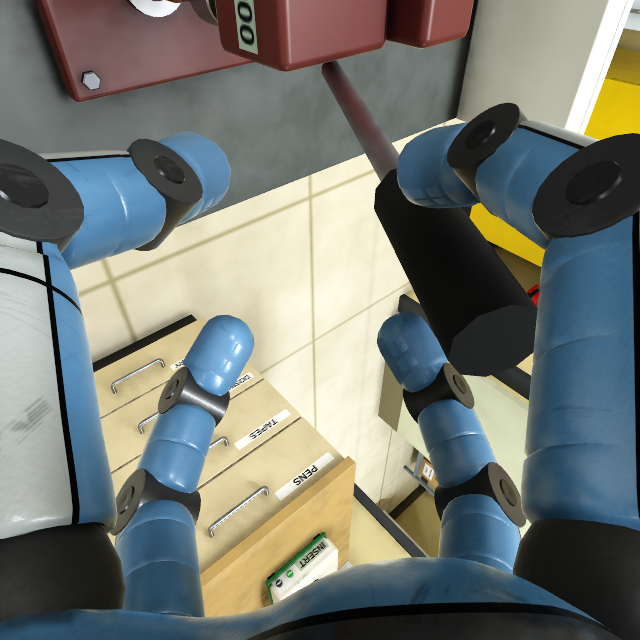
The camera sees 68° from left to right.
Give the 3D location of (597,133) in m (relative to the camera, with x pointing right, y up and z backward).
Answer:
(1.149, 0.772, -1.948)

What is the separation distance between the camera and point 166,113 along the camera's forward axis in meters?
0.43

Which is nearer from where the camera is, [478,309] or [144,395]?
[478,309]

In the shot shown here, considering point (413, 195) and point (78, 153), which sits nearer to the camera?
point (78, 153)

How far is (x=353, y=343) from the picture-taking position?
2.73 m

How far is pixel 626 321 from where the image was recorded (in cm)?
5.2

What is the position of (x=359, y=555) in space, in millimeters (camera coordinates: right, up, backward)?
(146, -868, -1735)

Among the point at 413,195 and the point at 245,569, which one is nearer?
the point at 413,195

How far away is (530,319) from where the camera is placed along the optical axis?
115 millimetres

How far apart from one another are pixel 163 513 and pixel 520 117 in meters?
0.12

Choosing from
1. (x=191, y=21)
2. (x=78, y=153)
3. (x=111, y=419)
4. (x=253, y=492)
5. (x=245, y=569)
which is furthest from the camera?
(x=111, y=419)

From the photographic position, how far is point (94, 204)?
2.88 inches

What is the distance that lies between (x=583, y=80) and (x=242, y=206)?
1269mm

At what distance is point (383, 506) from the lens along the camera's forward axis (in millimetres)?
4990

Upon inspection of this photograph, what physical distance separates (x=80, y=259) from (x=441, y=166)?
7.4 cm

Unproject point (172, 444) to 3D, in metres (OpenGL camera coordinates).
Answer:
(-0.041, -0.035, -0.132)

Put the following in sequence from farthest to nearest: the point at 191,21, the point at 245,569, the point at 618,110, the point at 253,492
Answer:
the point at 618,110
the point at 253,492
the point at 245,569
the point at 191,21

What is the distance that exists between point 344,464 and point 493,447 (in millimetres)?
1743

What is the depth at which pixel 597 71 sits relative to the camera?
1.899ft

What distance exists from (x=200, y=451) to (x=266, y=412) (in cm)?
126.0

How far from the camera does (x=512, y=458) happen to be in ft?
8.45

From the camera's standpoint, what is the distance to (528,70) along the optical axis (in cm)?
61.0

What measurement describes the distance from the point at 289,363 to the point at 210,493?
1239mm
